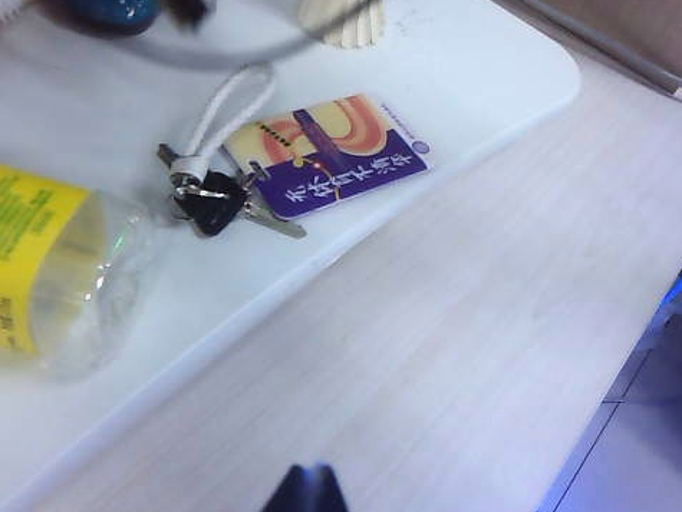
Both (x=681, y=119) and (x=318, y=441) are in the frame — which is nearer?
(x=318, y=441)

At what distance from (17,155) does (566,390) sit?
310 mm

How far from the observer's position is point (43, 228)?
22.7 centimetres

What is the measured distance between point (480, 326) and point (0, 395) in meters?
0.245

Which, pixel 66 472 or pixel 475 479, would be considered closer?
pixel 66 472

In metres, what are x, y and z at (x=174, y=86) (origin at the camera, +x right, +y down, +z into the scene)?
(-0.093, -0.095, 0.368)

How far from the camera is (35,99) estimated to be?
0.340 meters

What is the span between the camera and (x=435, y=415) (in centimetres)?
34.1

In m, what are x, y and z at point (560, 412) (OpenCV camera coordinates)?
(0.121, 0.086, 0.357)

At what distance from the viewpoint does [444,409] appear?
0.345m

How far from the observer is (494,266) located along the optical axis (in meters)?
0.412

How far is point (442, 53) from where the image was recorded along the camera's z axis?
444mm

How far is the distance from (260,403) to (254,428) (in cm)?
1.2

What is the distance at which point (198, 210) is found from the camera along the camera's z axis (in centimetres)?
30.0

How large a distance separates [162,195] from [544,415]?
0.231 metres

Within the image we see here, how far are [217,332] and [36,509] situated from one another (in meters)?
0.101

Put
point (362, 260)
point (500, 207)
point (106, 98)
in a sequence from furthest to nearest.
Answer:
point (500, 207), point (362, 260), point (106, 98)

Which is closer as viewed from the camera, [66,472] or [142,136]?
[66,472]

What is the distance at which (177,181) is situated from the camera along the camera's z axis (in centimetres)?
30.1

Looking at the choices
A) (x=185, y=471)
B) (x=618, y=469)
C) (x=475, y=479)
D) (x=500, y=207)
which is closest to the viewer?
(x=185, y=471)

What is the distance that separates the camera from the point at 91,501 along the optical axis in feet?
0.938

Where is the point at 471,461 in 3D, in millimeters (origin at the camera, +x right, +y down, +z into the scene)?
(66, 103, 330)
